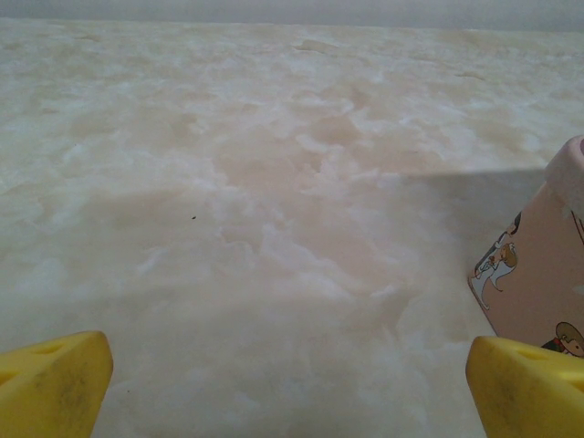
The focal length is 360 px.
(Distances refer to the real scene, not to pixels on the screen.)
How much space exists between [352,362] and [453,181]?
14.8 cm

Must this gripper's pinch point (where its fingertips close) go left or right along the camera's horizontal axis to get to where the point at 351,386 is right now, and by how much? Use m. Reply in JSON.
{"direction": "right", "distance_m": 0.026}

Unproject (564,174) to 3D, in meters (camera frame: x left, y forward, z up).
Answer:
(-0.099, 0.126, 0.017)

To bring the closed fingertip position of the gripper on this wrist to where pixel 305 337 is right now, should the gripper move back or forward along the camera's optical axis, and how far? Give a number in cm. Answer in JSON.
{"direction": "forward", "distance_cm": 6.7}

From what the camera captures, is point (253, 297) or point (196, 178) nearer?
point (253, 297)

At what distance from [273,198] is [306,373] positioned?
10.3 cm

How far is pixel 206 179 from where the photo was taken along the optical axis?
223mm

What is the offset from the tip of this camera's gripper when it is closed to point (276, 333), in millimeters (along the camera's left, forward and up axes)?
(5, 67, -16)

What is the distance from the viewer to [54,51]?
0.316 meters

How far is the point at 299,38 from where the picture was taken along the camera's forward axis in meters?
0.371

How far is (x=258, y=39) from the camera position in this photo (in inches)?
14.27

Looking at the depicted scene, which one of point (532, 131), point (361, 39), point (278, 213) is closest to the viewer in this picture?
point (278, 213)

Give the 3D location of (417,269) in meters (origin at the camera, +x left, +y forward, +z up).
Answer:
(-0.070, 0.190, -0.025)

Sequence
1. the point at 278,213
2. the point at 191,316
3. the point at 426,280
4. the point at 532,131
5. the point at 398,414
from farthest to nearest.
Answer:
the point at 532,131
the point at 278,213
the point at 426,280
the point at 191,316
the point at 398,414

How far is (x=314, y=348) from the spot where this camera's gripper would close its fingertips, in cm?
6.9

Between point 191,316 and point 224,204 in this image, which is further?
point 224,204

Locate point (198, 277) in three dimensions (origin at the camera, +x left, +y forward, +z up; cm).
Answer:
(4.3, 17.7, -2.8)

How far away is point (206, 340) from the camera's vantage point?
157 millimetres

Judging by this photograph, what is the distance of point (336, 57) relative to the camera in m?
0.350

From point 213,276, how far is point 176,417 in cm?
6.4

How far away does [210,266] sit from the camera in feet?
0.596

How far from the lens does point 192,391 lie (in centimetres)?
14.2

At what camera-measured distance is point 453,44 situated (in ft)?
1.288

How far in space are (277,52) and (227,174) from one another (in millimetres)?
182

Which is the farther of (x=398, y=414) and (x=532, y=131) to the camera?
(x=532, y=131)

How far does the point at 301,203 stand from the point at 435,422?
0.417 feet

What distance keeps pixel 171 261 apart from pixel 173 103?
0.148 m
